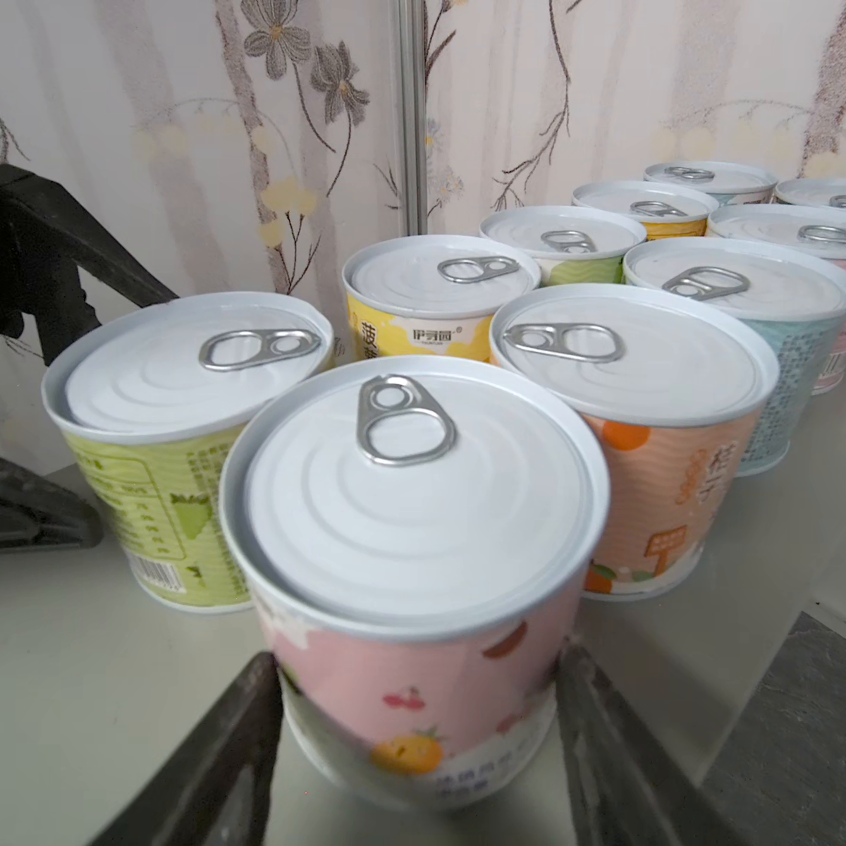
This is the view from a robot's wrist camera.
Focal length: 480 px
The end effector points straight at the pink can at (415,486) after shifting 0.1 centimeters to the right and 3.3 centimeters up.
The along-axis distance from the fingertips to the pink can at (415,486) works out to 1.5 centimeters.
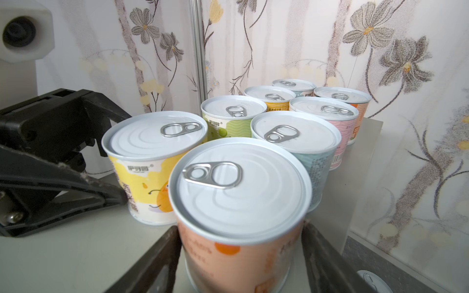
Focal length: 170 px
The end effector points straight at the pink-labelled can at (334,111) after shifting 10.8 centimeters to the right and 3.1 centimeters up.
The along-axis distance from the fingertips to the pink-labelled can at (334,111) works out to 11.9 centimeters.
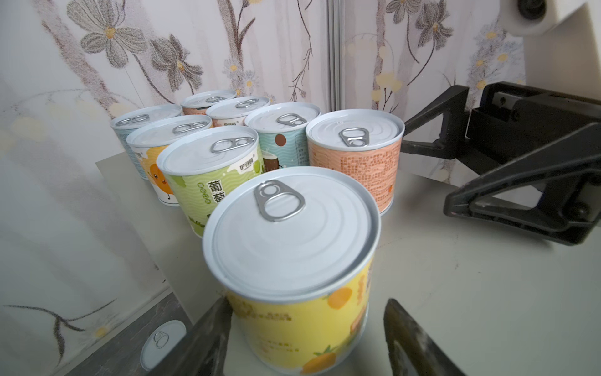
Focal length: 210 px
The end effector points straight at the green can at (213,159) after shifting 6.4 centimeters to the left and 3.7 centimeters up.
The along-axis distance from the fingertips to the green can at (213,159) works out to 7.8 centimeters.
